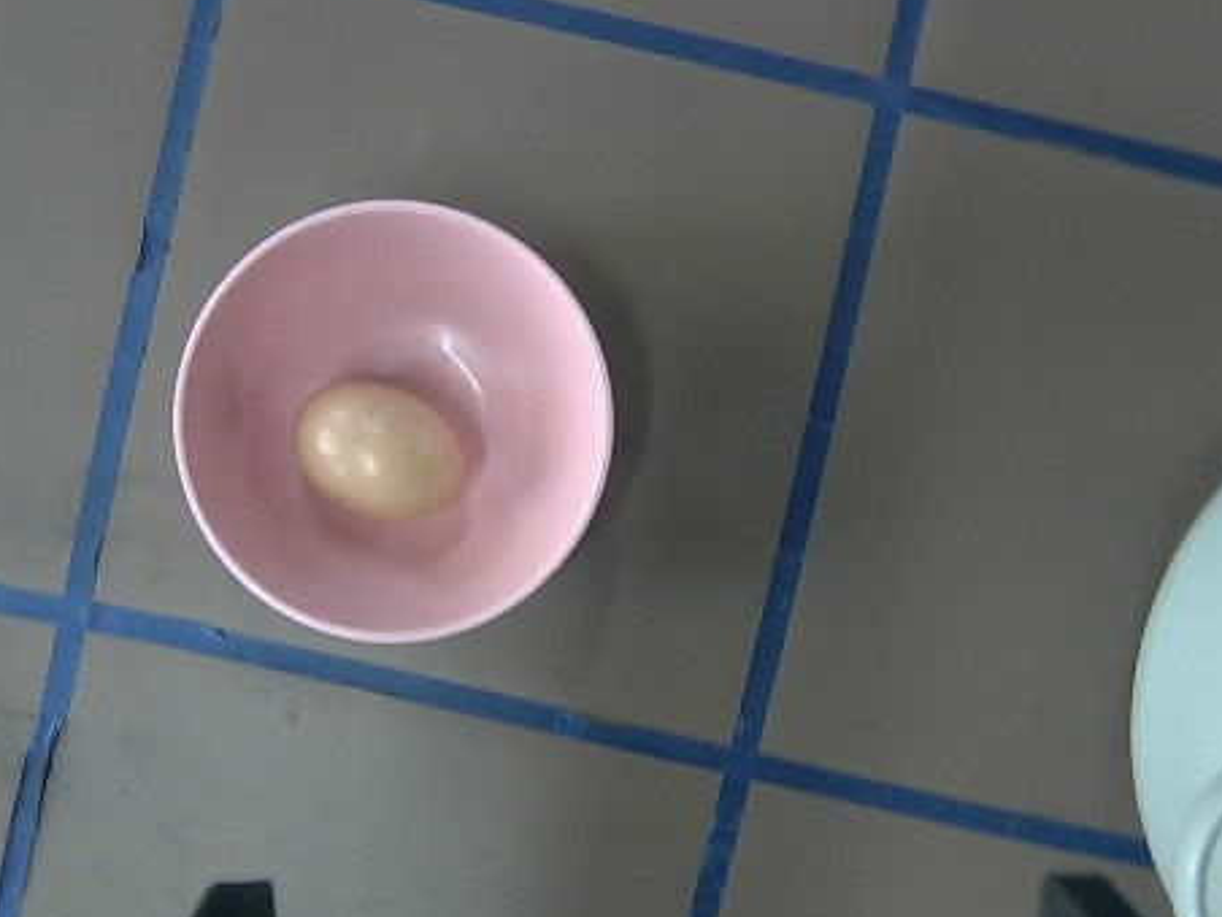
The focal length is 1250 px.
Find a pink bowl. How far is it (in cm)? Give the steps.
Pixel: (417, 298)
Endpoints: (174, 420), (612, 420)
Apparent span = 612 - 174 = 438 px
Real span: about 13.5 cm
Distance = focal length * real span / apparent span = 1250 * 13.5 / 438 = 38.5 cm
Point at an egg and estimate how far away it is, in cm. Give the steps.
Pixel: (379, 453)
Endpoints: (296, 450), (460, 450)
Apparent span = 460 - 296 = 164 px
Real span: about 5.4 cm
Distance = focal length * real span / apparent span = 1250 * 5.4 / 164 = 41.2 cm
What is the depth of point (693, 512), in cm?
44.1
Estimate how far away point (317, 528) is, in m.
0.425
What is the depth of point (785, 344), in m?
0.440
